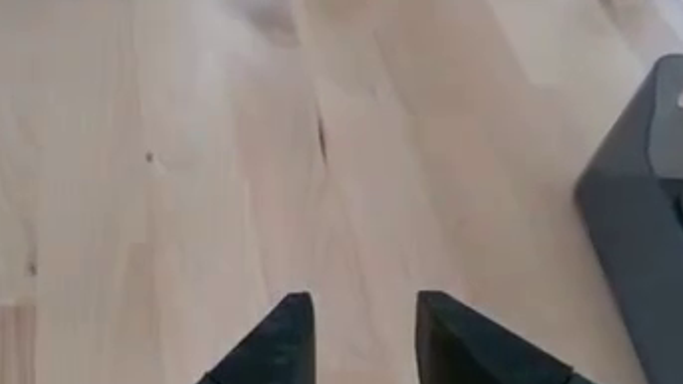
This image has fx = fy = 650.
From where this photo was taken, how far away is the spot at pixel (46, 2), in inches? Approximately 13.6 in.
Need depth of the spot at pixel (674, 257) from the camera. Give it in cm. 28.5 cm.
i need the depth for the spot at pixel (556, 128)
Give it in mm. Maybe 392 mm.
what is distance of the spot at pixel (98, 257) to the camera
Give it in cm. 26.6 cm.
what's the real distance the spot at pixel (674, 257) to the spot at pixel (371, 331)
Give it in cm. Looks like 13.3 cm.
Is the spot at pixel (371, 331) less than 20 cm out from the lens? No.
